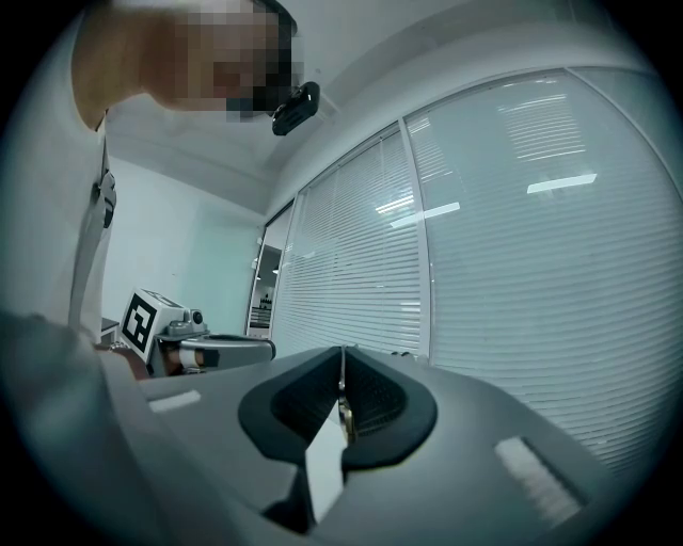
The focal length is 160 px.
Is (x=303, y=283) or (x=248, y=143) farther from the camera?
(x=248, y=143)

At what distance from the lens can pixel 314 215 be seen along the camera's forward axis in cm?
116.6

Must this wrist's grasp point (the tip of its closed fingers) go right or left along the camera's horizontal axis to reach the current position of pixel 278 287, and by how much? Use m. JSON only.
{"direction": "left", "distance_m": 0.525}

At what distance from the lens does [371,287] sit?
650mm

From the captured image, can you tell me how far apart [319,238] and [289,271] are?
1.244ft

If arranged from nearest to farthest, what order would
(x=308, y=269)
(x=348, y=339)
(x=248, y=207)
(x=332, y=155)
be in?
(x=348, y=339)
(x=308, y=269)
(x=332, y=155)
(x=248, y=207)

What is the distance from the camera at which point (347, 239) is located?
32.99 inches

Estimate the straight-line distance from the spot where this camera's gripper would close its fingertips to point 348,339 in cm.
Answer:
60.7

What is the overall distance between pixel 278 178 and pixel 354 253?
241.3 cm

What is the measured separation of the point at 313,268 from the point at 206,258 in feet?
5.103

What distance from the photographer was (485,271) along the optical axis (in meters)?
0.372

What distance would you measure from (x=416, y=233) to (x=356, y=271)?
0.308m

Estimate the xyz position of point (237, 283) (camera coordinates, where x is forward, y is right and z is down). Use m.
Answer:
(1.793, -1.309, 0.179)

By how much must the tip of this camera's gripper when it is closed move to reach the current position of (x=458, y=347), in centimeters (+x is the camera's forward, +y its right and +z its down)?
(26.7, 33.6, 17.0)

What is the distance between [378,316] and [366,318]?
0.056 m

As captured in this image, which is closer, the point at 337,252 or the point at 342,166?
the point at 337,252

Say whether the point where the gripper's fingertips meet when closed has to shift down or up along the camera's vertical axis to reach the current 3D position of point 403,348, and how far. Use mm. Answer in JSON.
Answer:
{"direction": "down", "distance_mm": 213}

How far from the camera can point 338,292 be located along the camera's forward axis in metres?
0.776

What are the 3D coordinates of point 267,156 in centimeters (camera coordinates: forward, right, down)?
(217.4, -123.0, -184.0)

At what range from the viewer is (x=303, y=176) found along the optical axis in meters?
1.498

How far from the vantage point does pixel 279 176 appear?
7.786 ft

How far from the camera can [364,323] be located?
62.7 cm

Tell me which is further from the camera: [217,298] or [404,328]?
[217,298]

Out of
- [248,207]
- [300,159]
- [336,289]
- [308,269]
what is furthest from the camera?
[248,207]

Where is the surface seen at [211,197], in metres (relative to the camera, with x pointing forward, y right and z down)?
(1.677, -1.725, -0.937)

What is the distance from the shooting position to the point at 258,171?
223.3cm

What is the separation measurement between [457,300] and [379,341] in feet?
1.002
